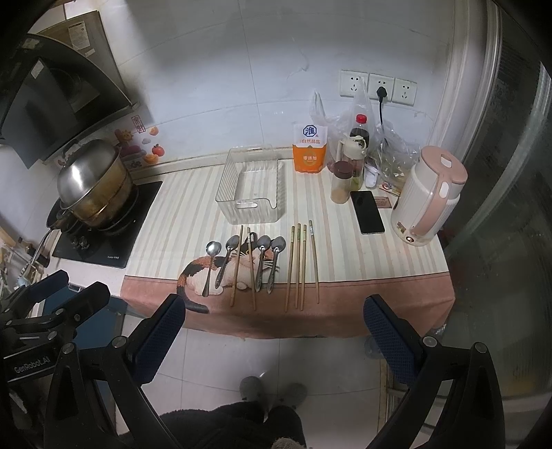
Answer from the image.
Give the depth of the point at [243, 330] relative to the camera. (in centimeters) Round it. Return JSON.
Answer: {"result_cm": 54}
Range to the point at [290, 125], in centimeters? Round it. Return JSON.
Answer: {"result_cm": 66}
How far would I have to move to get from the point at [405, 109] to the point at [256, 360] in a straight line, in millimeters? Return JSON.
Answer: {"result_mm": 1385}
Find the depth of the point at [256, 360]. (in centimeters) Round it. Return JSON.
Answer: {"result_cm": 107}
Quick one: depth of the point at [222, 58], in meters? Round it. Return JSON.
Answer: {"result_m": 0.45}
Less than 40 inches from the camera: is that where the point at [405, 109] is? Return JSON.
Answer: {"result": true}
